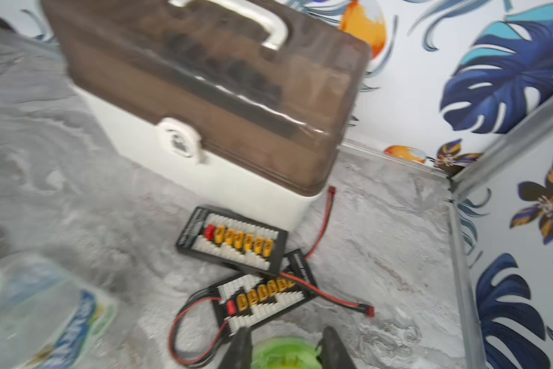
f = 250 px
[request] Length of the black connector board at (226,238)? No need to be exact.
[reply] 139 mm
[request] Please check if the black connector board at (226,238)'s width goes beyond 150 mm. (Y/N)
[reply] N
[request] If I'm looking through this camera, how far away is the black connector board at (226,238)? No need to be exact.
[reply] 343 mm
